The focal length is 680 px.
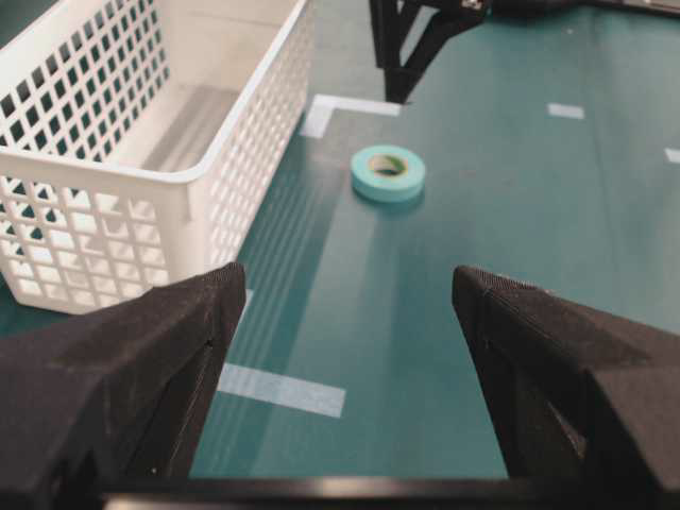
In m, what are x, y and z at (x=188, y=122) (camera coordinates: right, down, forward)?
(-0.109, -0.098, 0.521)

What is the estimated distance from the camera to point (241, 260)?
0.423 meters

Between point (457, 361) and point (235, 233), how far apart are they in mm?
146

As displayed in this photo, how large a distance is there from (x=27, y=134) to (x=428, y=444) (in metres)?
0.264

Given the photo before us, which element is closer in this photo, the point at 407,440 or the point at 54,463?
the point at 54,463

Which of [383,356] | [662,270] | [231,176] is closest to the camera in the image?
[231,176]

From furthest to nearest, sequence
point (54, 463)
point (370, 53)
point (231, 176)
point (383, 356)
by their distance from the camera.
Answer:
point (370, 53) → point (383, 356) → point (231, 176) → point (54, 463)

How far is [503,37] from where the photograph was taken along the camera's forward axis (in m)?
0.674

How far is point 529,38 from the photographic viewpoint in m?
0.678

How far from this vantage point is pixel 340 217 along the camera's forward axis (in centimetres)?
45.9

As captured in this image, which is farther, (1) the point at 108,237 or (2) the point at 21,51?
(2) the point at 21,51

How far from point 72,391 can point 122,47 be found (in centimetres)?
40.5

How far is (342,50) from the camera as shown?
0.635 m

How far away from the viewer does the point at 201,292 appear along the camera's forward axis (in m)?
0.132

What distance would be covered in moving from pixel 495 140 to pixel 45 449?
0.494 metres

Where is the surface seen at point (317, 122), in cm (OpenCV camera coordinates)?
(-1.0, -10.2, 54.3)

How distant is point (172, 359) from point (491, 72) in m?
0.564

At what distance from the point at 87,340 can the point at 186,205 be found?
195mm

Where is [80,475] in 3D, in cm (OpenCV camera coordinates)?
(-3.1, 2.8, 8.5)

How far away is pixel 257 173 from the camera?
42.2 cm

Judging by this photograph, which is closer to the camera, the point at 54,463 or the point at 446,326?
the point at 54,463

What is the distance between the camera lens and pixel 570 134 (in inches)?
21.71

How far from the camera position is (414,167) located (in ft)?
1.590
